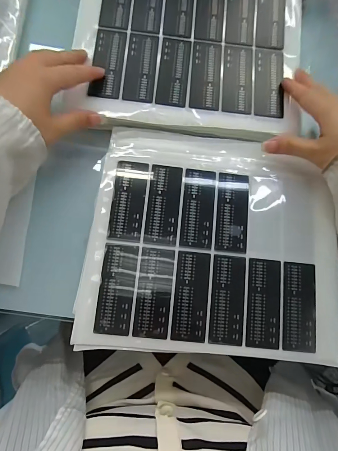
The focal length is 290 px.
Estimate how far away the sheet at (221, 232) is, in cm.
31.9
